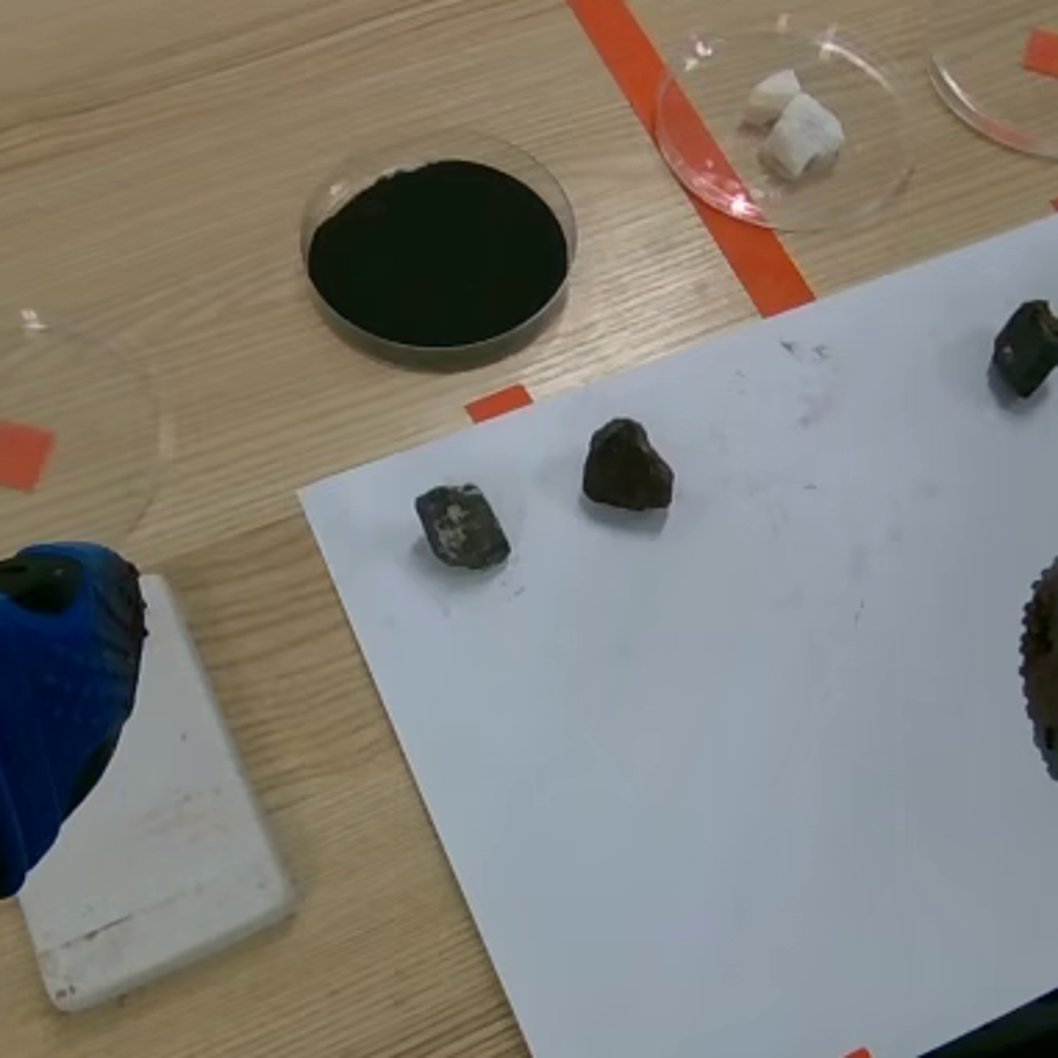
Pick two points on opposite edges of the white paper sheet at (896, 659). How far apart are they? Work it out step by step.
True size ≈ 21.2 cm
Endpoints: (757, 325), (1037, 997)
Size in the image = √((1037 − 757)² + (997 − 325)²) = 728 px
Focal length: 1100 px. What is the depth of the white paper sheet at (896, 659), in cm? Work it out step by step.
Depth = focal length × true size / size in the image = 1100 × 21.2 / 728 = 32.0 cm
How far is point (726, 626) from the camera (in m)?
0.32
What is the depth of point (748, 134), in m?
0.38
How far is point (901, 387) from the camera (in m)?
0.35
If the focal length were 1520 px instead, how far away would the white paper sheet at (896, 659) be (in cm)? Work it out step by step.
Depth = focal length × true size / size in the image = 1520 × 21.2 / 728 = 44.3 cm
